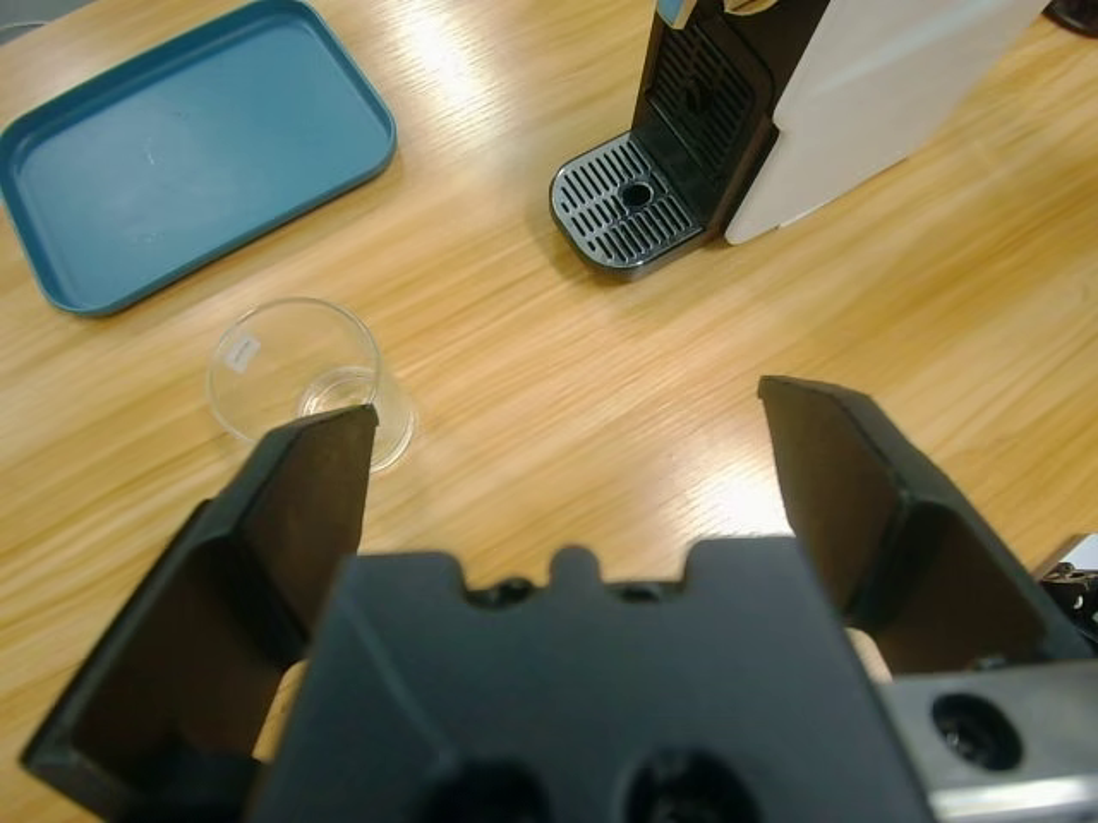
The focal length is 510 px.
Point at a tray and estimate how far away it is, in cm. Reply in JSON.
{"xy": [234, 127], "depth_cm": 33.8}
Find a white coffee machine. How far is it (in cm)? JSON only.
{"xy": [776, 103], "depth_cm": 22.4}
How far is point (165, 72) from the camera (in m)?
0.344
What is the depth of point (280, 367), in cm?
30.3
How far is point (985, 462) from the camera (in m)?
0.318
